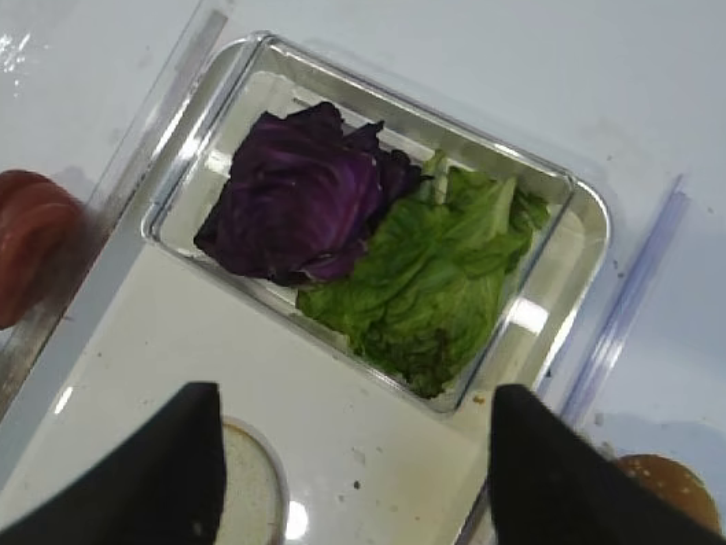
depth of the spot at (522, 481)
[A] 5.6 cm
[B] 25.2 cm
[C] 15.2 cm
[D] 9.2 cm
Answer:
[D] 9.2 cm
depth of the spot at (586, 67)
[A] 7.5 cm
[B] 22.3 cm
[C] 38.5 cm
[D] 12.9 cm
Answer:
[C] 38.5 cm
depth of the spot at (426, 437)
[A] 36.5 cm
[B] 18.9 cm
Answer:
[A] 36.5 cm
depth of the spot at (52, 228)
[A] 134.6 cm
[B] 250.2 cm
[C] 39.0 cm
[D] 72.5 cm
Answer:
[C] 39.0 cm
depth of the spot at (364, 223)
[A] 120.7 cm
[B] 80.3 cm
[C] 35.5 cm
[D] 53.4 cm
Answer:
[C] 35.5 cm
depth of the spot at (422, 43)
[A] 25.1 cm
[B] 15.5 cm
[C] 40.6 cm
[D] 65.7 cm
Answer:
[C] 40.6 cm
